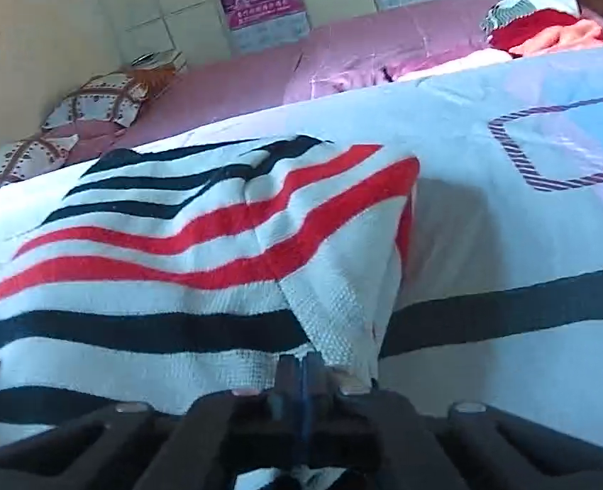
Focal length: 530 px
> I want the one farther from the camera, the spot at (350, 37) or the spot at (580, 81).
the spot at (350, 37)
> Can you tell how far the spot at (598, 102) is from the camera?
32 cm
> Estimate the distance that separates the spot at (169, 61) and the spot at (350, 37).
119 cm
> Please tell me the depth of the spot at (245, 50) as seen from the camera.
256 cm
